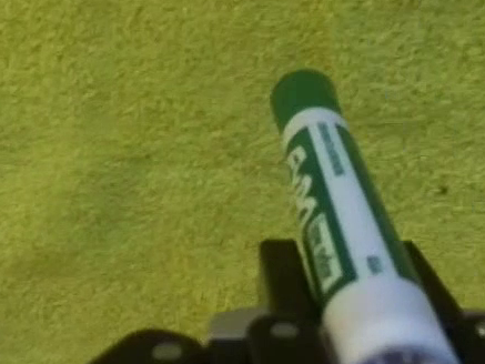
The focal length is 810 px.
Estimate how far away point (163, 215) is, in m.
0.30
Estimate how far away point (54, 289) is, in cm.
33.0
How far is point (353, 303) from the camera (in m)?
0.13
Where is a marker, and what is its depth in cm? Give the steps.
Pixel: (341, 208)
Opposite edges: (311, 274), (396, 235)
Span in the image = √((396 - 311)² + (274 - 235)²) = 94 px
Actual span ≈ 1.7 cm
Depth = focal length · actual span / span in the image = 810 · 1.7 / 94 = 14.6 cm
